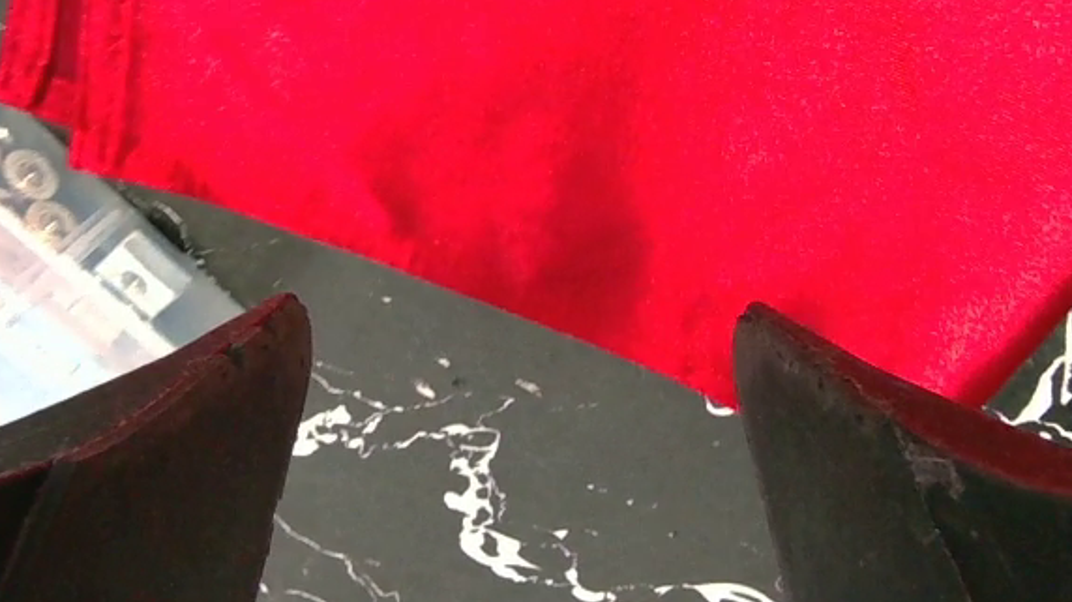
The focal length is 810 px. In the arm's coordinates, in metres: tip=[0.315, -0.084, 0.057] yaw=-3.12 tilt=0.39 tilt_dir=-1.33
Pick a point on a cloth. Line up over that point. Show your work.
Cloth: at (664, 40)
Spot straight below the gripper: (536, 207)
Offset right in the image: about 0.026 m
Offset up in the image: about 0.039 m
Image right, in the arm's axes = (cos(yaw), sin(yaw)) = (cos(-3.12), sin(-3.12)) = (-1.000, -0.022)
Image up, in the arm's axes = (-sin(yaw), cos(yaw)) = (0.022, -1.000)
Move = offset right * image right + offset up * image up = 0.026 * (-1.000, -0.022) + 0.039 * (0.022, -1.000) = (-0.025, -0.040) m
New position = tip + move = (0.315, -0.084) + (-0.025, -0.040) = (0.290, -0.124) m
Distance to move = sqrt((-0.025)^2 + (-0.040)^2) = 0.047 m
Lined up before the move (within 0.02 m)? 0.047 >= 0.02, so no
